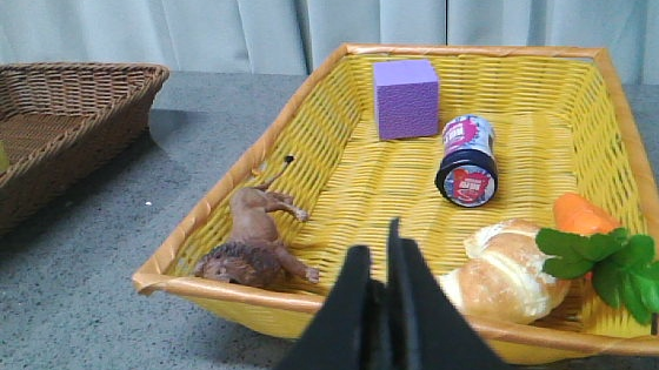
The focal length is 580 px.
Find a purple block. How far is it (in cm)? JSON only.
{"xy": [406, 83], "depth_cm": 54.8}
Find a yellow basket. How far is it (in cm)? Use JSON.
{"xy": [556, 106], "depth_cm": 60.9}
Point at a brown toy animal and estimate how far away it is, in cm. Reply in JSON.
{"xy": [254, 256], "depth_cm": 35.8}
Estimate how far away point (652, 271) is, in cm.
29.3
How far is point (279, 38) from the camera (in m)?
0.790
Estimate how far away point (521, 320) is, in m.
0.323
